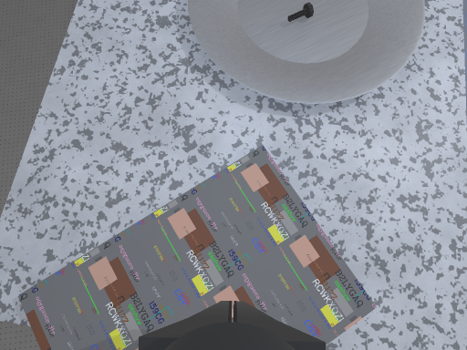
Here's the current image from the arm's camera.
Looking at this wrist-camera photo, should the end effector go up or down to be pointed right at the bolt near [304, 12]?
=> Up.
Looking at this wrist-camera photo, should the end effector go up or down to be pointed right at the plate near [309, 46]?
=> Up.
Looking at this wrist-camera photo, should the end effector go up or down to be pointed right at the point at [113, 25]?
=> Up.
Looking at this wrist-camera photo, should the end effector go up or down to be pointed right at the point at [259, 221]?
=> Up.
